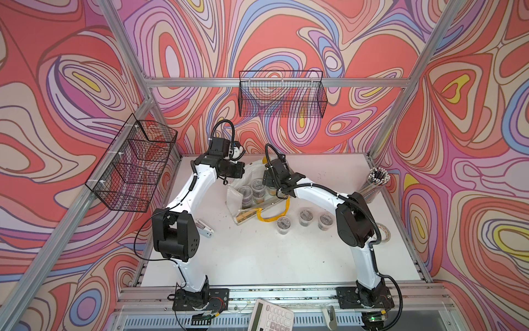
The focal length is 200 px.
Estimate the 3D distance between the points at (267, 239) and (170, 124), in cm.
78.1
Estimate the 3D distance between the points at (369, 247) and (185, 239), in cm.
49.8
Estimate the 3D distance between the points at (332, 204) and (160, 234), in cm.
44.7
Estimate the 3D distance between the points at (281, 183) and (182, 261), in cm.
38.4
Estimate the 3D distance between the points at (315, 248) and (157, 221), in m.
0.655
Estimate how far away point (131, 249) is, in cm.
83.8
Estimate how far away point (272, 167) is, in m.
0.743
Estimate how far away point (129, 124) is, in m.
0.806
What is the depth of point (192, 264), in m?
0.567
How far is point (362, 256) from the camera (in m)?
0.582
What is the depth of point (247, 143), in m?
1.195
